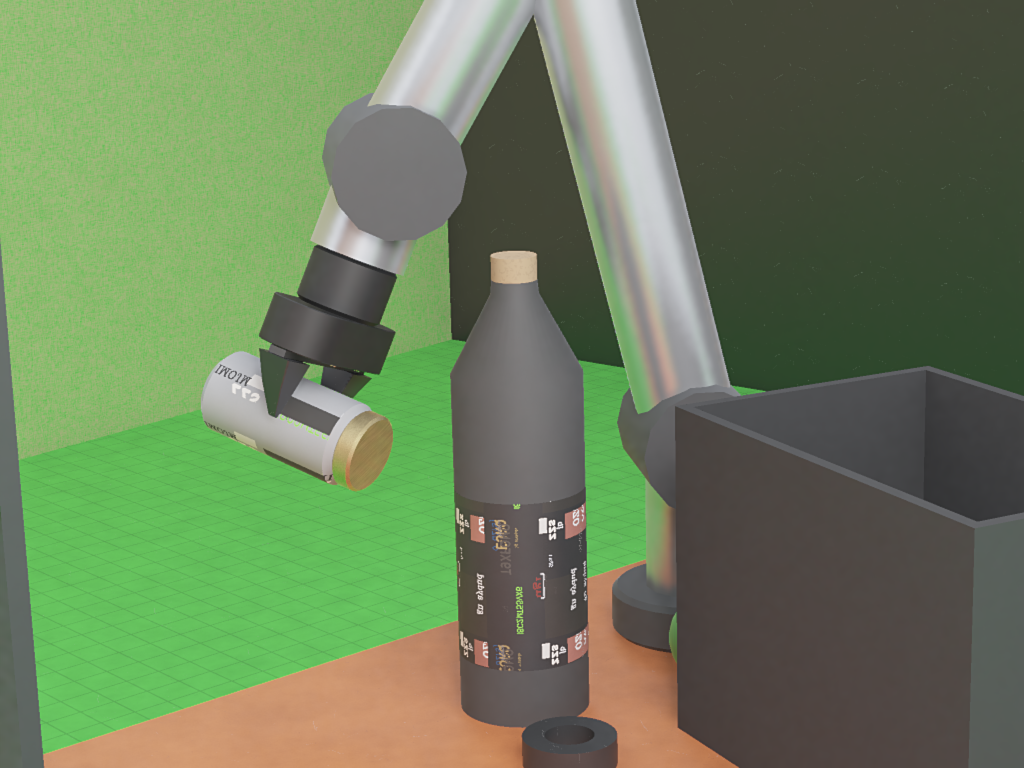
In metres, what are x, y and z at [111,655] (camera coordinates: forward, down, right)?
(3.311, 0.411, -0.607)

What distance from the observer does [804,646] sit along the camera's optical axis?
1.295 m

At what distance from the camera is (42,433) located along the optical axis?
4.432m

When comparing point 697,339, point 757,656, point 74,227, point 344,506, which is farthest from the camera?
point 74,227

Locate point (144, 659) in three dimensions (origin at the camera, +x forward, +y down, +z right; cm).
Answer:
(329.1, 41.5, -55.3)

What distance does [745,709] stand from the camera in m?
1.366

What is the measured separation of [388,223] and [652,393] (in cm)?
22.7

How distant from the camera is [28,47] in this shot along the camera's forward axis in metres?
4.277

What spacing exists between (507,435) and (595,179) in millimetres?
215

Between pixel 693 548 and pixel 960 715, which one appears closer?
pixel 960 715

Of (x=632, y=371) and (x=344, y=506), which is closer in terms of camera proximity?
(x=632, y=371)

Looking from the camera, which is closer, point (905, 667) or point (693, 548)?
point (905, 667)

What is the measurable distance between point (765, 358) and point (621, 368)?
1.302 feet

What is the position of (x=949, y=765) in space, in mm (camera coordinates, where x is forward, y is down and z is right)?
(1181, 206, 236)

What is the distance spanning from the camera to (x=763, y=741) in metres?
1.351

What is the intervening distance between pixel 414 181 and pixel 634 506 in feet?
8.308

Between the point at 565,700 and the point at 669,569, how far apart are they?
171 mm

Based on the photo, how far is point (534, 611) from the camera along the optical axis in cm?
143.5

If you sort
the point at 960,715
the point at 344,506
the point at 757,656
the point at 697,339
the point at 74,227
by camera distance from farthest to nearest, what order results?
the point at 74,227 → the point at 344,506 → the point at 697,339 → the point at 757,656 → the point at 960,715

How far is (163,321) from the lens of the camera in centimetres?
464.0

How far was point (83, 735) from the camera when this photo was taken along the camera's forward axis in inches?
118.64

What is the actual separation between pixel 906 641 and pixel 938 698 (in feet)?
0.122

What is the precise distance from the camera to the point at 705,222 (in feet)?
15.732
